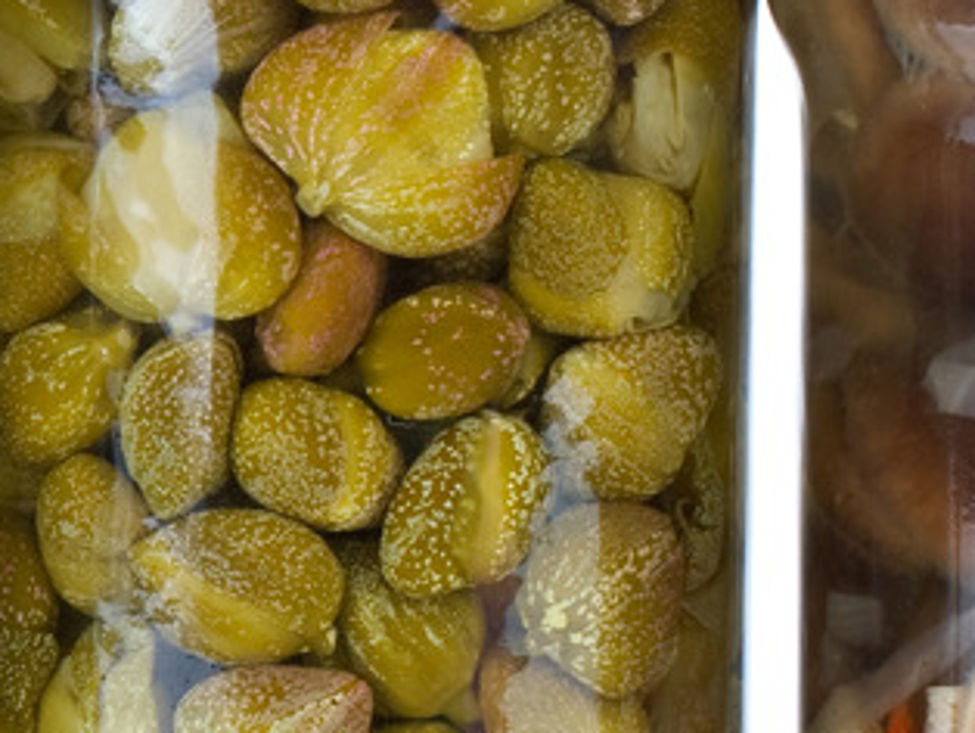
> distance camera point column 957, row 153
467 mm from the camera.
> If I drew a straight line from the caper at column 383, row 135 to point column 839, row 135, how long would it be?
~49 mm
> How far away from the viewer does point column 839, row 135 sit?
Close to 479 mm.
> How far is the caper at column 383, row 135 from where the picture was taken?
The depth is 454 mm.
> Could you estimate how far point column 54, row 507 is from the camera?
About 477 mm.
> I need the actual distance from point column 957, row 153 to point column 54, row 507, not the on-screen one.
Somewhere around 82 mm.
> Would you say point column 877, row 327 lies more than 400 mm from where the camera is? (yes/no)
Yes
